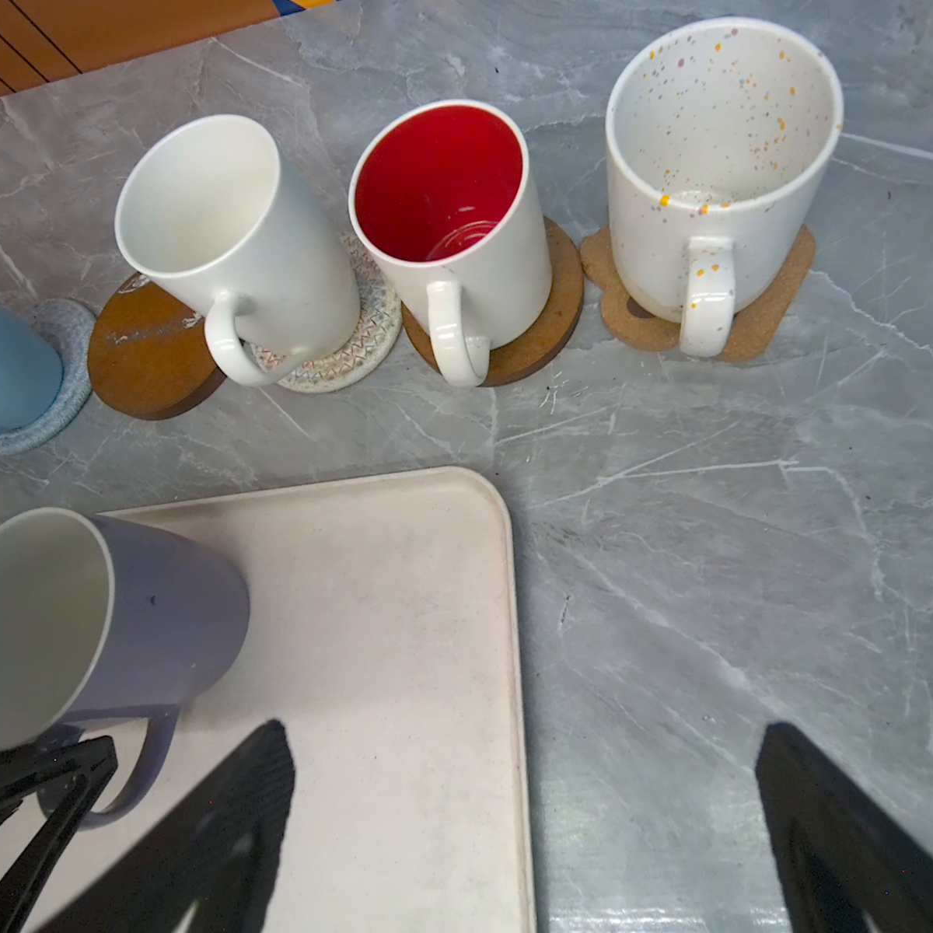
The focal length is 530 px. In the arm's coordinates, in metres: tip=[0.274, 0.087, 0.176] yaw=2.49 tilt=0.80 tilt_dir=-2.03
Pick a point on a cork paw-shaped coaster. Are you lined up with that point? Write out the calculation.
Cork paw-shaped coaster: pixel (646, 332)
Where the gripper would land if lowered straight down: (595, 677)
Offset right in the image ≈ 0.035 m
Offset up in the image ≈ 0.166 m
Image right, in the arm's axes = (cos(yaw), sin(yaw)) = (cos(2.49), sin(2.49)) = (-0.795, 0.606)
Image up, in the arm's axes = (-sin(yaw), cos(yaw)) = (-0.606, -0.795)
Move = offset right · image right + offset up · image up = 0.035 · (-0.795, 0.606) + 0.166 · (-0.606, -0.795) = (-0.128, -0.111) m
New position = tip + move = (0.274, 0.087) + (-0.128, -0.111) = (0.146, -0.024) m
Distance to move = √((-0.128)² + (-0.111)²) = 0.169 m
Lined up (within 0.02 m)? 0.169 ≥ 0.02, so no
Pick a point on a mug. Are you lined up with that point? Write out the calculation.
Mug: pixel (444, 202)
Where the gripper would land if lowered straight down: (595, 677)
Offset right in the image ≈ -0.070 m
Offset up in the image ≈ 0.230 m
Image right, in the arm's axes = (cos(yaw), sin(yaw)) = (cos(2.49), sin(2.49)) = (-0.795, 0.606)
Image up, in the arm's axes = (-sin(yaw), cos(yaw)) = (-0.606, -0.795)
Move = offset right · image right + offset up · image up = -0.070 · (-0.795, 0.606) + 0.230 · (-0.606, -0.795) = (-0.084, -0.225) m
New position = tip + move = (0.274, 0.087) + (-0.084, -0.225) = (0.190, -0.138) m
Distance to move = √((-0.084)² + (-0.225)²) = 0.240 m
Lined up (within 0.02 m)? 0.240 ≥ 0.02, so no
